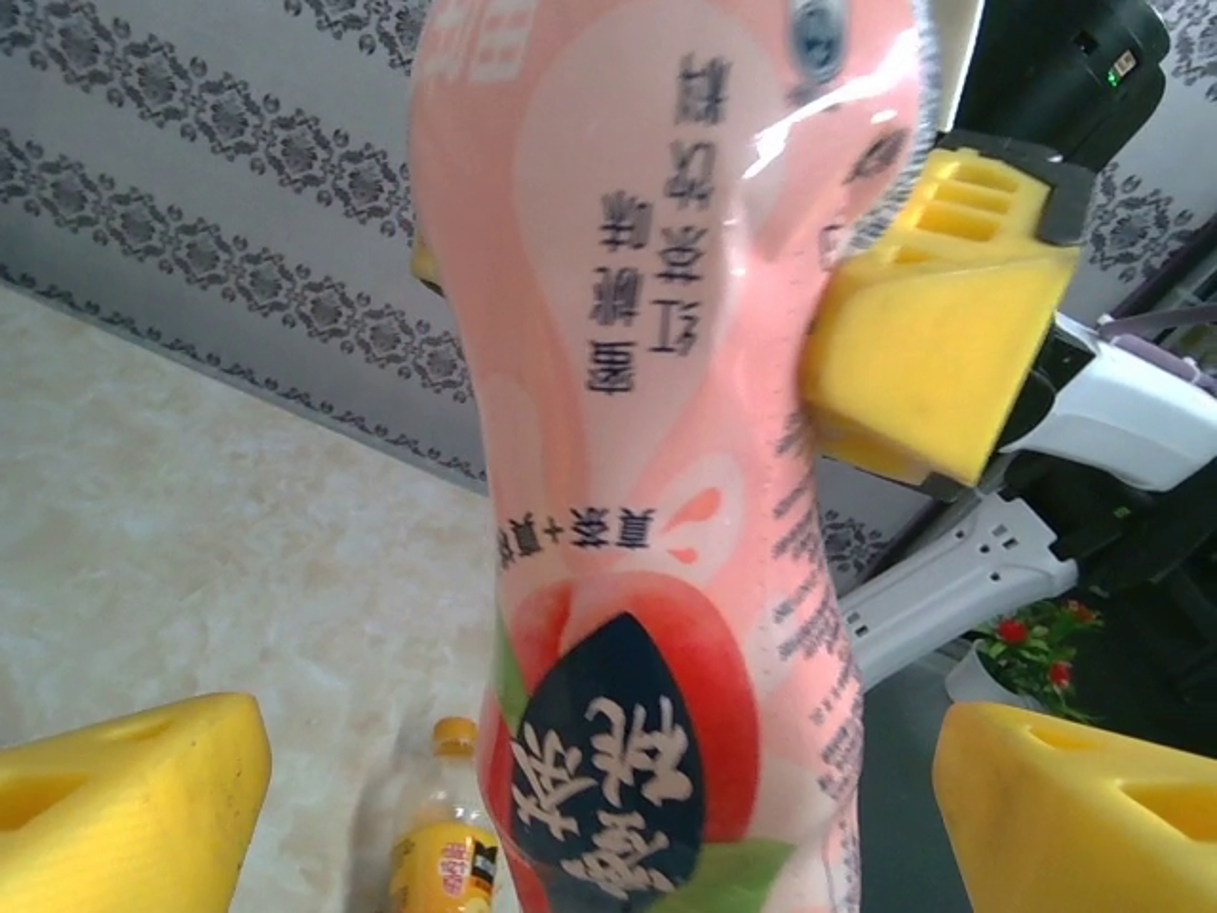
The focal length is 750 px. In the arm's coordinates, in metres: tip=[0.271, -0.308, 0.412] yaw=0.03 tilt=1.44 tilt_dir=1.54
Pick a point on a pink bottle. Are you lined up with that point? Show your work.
Pink bottle: at (647, 476)
Going straight down, the gripper lands at: (602, 735)
Offset right in the image ~ -0.011 m (measured in the arm's xy plane; from this camera angle, the point appears right of the landing spot)
Offset up in the image ~ 0.008 m
Image right, in the arm's axes = (cos(yaw), sin(yaw)) = (cos(0.03), sin(0.03)) = (1.000, 0.030)
Image up, in the arm's axes = (-sin(yaw), cos(yaw)) = (-0.030, 1.000)
Move = offset right * image right + offset up * image up = -0.011 * (1.000, 0.030) + 0.008 * (-0.030, 1.000) = (-0.011, 0.008) m
Target = tip + move = (0.271, -0.308) + (-0.011, 0.008) = (0.260, -0.300) m
Length of the move = sqrt((-0.011)**2 + 0.008**2) = 0.014 m
Lined up (within 0.02 m)? 0.014 < 0.02, so yes
